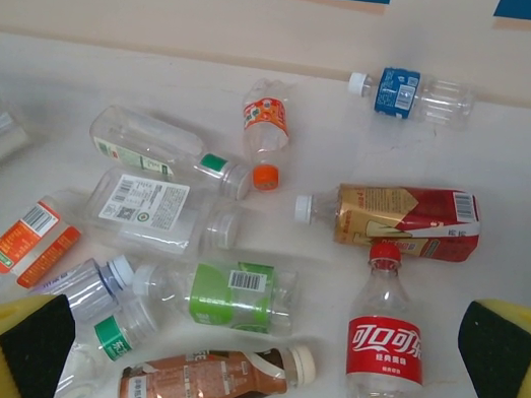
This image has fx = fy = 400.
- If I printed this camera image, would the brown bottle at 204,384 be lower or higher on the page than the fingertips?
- Lower.
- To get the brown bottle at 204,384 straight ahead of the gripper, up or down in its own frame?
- Down.
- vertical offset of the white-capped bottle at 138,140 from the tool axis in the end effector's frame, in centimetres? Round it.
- Down by 11 cm.
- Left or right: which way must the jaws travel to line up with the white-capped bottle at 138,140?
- Left.
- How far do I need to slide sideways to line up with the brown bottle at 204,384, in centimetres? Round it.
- Left by 5 cm.
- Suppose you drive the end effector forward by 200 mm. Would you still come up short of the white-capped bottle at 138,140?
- Yes.
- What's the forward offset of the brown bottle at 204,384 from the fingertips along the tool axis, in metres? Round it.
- Approx. 0.14 m.
